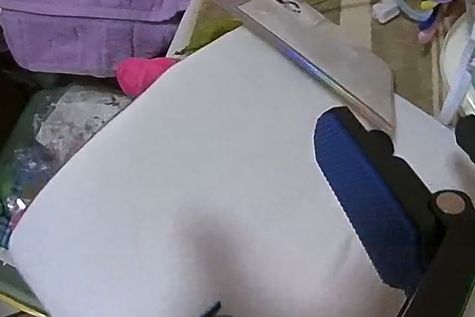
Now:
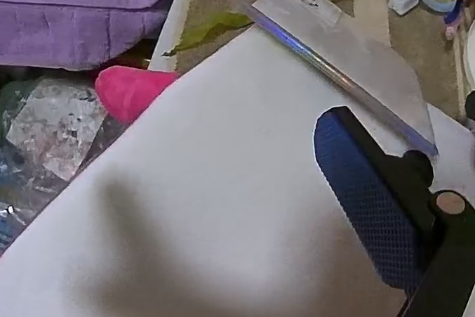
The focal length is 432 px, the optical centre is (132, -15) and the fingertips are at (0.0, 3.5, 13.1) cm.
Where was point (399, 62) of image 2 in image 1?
[378, 64]
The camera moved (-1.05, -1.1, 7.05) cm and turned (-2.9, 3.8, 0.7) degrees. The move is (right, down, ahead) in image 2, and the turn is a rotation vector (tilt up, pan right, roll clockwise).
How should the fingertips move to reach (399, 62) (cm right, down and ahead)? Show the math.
Match in image 1: (378, 64)
Lens distortion: too large to triangulate
Depth ≈ 27.5 cm
Right of the camera ≈ 20.0 cm
Down from the camera ≈ 5.7 cm
Offset = (right, down, depth) − fingertips = (20.0, 5.7, 27.5) − (0.0, 3.5, 13.1) = (20.0, 2.2, 14.4) cm
Between the fingers? no
